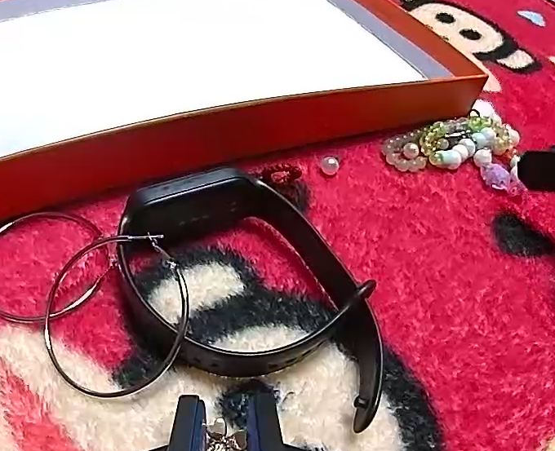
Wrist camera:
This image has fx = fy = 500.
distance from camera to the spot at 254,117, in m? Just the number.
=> 0.224
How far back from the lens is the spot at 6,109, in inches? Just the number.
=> 9.5
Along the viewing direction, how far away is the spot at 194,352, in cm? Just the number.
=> 15.6
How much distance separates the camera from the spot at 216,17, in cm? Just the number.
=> 34.6
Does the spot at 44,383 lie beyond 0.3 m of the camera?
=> no
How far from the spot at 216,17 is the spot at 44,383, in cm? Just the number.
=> 28.8
